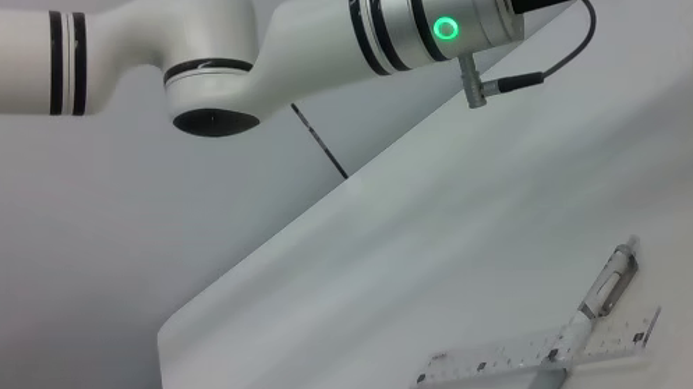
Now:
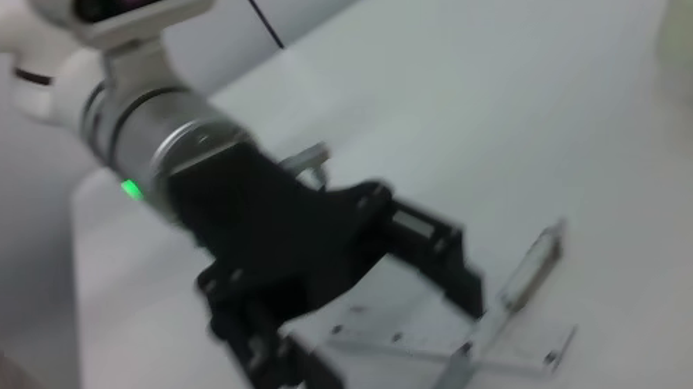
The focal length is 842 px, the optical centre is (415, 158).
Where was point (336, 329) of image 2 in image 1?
[421, 378]
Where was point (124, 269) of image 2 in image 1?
[209, 382]
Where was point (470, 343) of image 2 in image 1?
[557, 349]
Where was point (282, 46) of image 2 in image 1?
[346, 176]
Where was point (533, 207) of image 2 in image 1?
[602, 234]
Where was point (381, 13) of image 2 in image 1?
[435, 130]
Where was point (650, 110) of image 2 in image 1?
out of view
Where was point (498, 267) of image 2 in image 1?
[575, 289]
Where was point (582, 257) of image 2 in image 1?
[657, 260]
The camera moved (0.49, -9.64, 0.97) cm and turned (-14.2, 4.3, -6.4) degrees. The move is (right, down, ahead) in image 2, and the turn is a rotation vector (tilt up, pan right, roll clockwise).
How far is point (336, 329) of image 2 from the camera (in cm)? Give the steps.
Match in image 1: (421, 378)
Lens distortion: small
Without the rotation = (421, 378) rotated by (14.2, -4.3, 6.4) degrees = (346, 161)
Parallax in y = 161 - 329 = -168 px
Pixels from centre = 161 - 158 = 3 px
Depth = (focal length × move down - pixels from centre × move ahead) / parallax = (842 × (-9.64) - 3 × 0.97) / (-168) = (-8116.88 - 2.91) / (-168) = -8119.79 / (-168) = 48.3 cm
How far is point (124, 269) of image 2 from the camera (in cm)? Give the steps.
Match in image 1: (209, 382)
Lens distortion: small
Without the rotation = (209, 382) rotated by (14.2, -4.3, 6.4) degrees = (136, 144)
Parallax in y = 144 - 269 = -125 px
Pixels from centre = 144 - 158 = -14 px
Depth = (focal length × move down - pixels from centre × move ahead) / parallax = (842 × (-9.64) - (-14) × 0.97) / (-125) = (-8116.88 - (-13.58)) / (-125) = -8103.3 / (-125) = 64.8 cm
